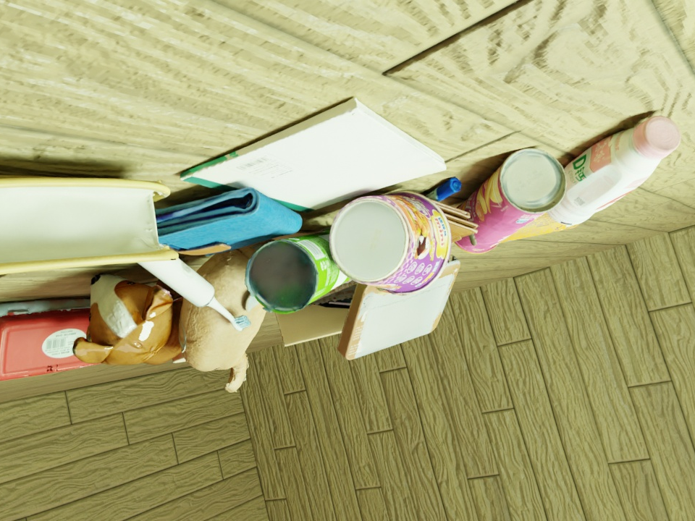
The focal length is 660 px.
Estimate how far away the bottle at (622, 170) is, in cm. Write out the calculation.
Opposite edges: (547, 213), (676, 126)
True span across the line of sight ≈ 17.3 cm
Apparent span = √((676 − 547)² + (213 − 126)²) = 156 px
Distance from the camera = focal length × true span ÷ apparent span = 660 × 17.3 ÷ 156 = 73.2 cm
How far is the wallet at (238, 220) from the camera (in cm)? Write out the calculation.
Opposite edges: (159, 242), (290, 208)
True span across the line of sight ≈ 12.0 cm
Apparent span = √((290 − 159)² + (242 − 208)²) = 135 px
Distance from the camera = focal length × true span ÷ apparent span = 660 × 12.0 ÷ 135 = 58.7 cm
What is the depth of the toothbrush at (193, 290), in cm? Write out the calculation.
Opposite edges: (155, 260), (245, 328)
True span across the line of sight ≈ 10.6 cm
Apparent span = √((245 − 155)² + (328 − 260)²) = 113 px
Distance from the camera = focal length × true span ÷ apparent span = 660 × 10.6 ÷ 113 = 61.9 cm
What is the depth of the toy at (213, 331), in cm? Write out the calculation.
Opposite edges: (244, 247), (205, 371)
True span across the line of sight ≈ 15.3 cm
Apparent span = √((244 − 205)² + (371 − 247)²) = 130 px
Distance from the camera = focal length × true span ÷ apparent span = 660 × 15.3 ÷ 130 = 77.7 cm
